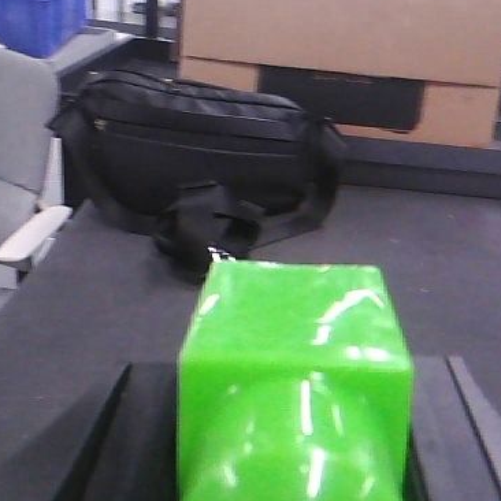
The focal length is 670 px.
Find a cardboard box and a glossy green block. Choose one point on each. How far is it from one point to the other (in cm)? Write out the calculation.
Cardboard box: pixel (399, 59), depth ≈ 92.8 cm
Glossy green block: pixel (296, 370), depth ≈ 9.0 cm
Offset in the image plane ≈ 28.3 cm
Depth offset = 92.8 − 9.0 = 83.8 cm
Distance = √(offset in the image plane² + depth offset²) = √(28.3² + 83.8²) = 88.4 cm
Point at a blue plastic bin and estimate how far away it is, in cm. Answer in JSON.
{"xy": [25, 2], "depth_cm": 144.6}
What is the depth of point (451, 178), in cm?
97.4
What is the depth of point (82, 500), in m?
0.081
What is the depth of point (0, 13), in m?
1.463
